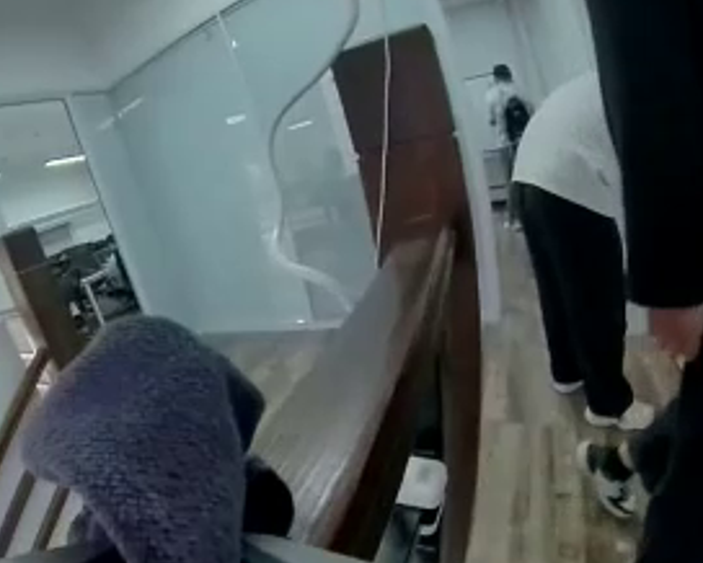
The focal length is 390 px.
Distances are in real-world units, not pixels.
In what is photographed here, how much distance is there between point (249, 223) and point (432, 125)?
238.9cm

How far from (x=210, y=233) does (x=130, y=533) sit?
3.054 meters

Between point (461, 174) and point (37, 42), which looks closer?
point (461, 174)

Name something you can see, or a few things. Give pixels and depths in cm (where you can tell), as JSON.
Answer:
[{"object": "cloth", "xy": [161, 463]}, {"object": "handrail", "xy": [370, 401], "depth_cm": 18.3}]

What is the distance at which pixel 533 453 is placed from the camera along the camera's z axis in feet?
4.806

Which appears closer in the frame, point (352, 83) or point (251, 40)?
point (352, 83)

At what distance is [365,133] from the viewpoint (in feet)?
1.893

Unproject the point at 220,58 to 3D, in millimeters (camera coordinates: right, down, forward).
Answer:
(-759, -1530, 2417)

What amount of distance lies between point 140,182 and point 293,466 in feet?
11.035

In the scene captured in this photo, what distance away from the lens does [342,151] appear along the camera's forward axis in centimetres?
245.8

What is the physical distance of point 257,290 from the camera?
2.967m

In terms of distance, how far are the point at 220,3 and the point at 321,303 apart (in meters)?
2.160

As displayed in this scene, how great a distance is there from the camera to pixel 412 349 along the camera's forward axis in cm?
23.6

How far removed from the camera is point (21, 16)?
6.719ft

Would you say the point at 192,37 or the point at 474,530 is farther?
the point at 192,37

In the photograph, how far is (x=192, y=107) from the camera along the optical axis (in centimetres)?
259.1

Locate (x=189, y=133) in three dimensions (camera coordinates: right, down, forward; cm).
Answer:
(-110.2, -113.2, 266.7)

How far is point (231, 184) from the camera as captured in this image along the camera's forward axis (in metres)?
2.718
